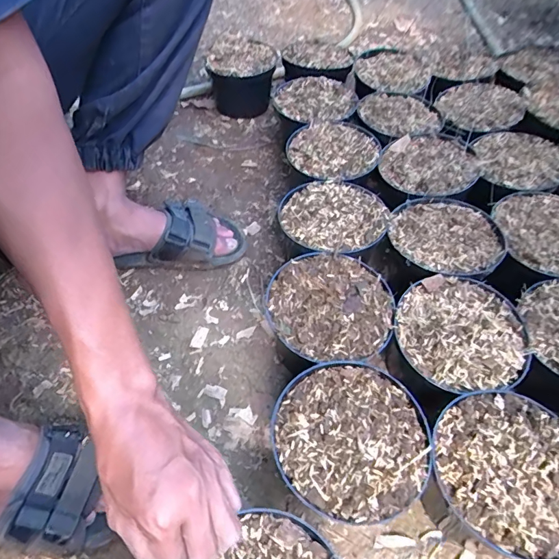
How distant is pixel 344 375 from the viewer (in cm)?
44.3

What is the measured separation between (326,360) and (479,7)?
1.342 meters

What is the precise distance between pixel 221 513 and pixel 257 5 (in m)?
1.363

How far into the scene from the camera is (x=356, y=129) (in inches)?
28.14

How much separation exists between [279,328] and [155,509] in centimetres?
22.8

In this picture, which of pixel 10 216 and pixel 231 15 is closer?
pixel 10 216

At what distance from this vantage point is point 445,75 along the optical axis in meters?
0.858

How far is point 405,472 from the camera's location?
38.9cm

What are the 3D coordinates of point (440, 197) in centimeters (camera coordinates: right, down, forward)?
(23.1, -11.8, 61.7)

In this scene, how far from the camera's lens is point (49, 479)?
0.408 meters

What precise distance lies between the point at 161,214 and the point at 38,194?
32.6 cm

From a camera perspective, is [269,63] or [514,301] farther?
[269,63]

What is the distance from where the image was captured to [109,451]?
0.307m

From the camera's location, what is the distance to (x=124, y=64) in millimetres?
481

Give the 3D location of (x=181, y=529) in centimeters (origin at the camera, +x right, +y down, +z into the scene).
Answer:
(-6.6, 17.0, 29.1)

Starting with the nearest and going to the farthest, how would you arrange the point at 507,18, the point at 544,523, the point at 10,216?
the point at 10,216
the point at 544,523
the point at 507,18

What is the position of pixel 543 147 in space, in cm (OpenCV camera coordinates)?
(41.1, -20.5, 66.6)

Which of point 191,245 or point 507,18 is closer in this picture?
point 191,245

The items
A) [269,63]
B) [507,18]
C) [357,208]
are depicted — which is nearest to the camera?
[357,208]

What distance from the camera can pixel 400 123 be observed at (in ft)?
2.386

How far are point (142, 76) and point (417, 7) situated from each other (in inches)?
47.88

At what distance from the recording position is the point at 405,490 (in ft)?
1.250

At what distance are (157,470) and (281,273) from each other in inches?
10.65
